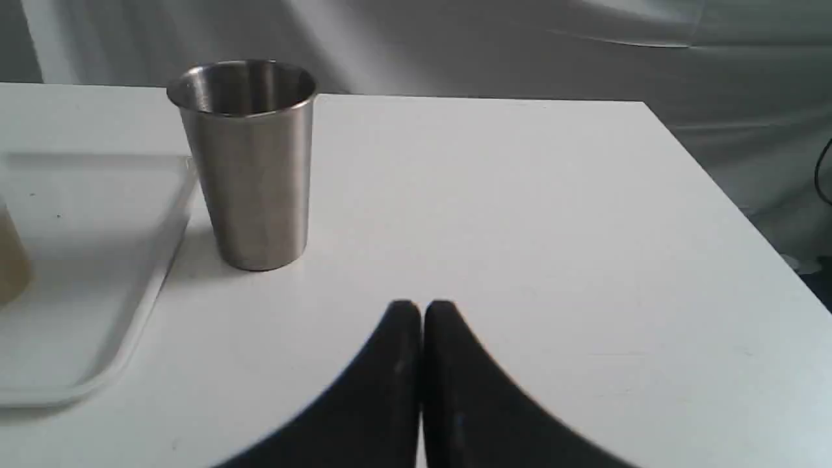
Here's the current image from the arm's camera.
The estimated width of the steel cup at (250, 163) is 70 millimetres.
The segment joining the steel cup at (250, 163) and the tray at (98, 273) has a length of 132 millimetres.
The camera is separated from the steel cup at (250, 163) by 335 millimetres.
